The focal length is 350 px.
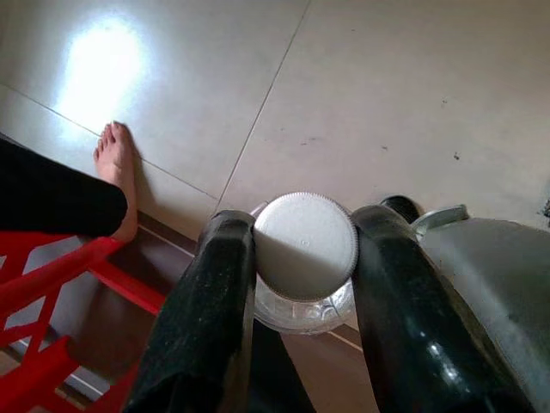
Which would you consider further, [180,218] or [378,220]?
[180,218]

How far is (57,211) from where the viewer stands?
0.487m

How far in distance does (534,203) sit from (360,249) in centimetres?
64.3

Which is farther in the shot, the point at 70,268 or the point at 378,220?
the point at 70,268

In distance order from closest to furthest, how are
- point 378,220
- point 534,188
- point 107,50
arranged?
point 378,220, point 534,188, point 107,50

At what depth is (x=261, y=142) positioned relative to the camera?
2.177 ft

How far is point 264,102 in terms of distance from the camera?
0.653 m

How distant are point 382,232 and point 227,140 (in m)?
0.623

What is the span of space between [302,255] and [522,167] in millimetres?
640

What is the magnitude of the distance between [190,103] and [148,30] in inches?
6.67

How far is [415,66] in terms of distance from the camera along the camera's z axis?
592 millimetres

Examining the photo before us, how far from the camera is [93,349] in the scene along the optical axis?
829 millimetres

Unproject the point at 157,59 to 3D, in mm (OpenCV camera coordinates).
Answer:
(-238, -290, 690)

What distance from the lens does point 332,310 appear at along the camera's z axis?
10.4 cm

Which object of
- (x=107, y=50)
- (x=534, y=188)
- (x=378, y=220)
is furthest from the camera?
(x=107, y=50)

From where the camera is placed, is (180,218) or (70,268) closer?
(70,268)

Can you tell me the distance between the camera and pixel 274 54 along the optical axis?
639 mm

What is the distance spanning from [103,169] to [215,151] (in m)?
0.239

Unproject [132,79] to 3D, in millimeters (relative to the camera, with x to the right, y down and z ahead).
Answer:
(-294, -258, 708)

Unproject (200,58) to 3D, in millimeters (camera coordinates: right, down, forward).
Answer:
(-148, -283, 670)

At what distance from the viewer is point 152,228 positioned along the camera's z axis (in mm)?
740

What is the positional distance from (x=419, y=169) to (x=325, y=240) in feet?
1.907

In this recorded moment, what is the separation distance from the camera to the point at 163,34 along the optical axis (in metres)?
0.681
